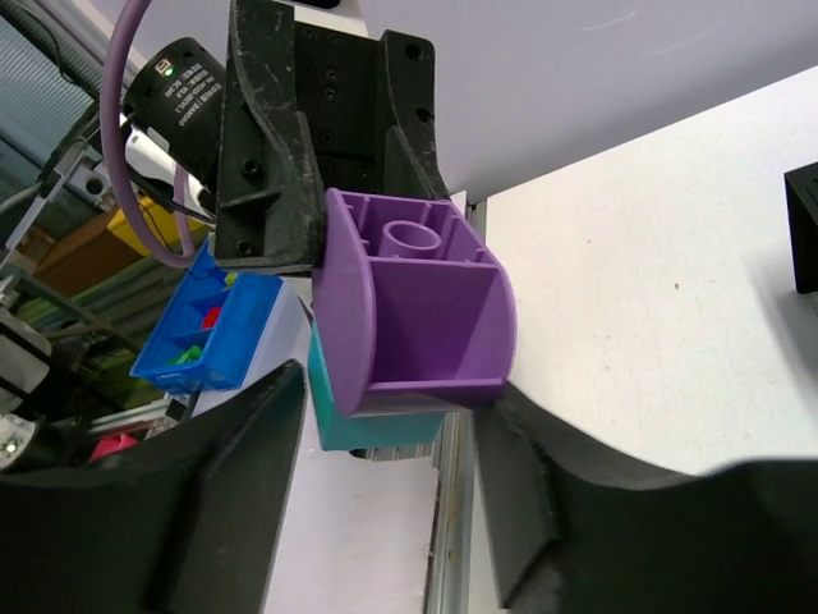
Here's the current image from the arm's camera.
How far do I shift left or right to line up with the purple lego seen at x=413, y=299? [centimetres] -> right 0.7 cm
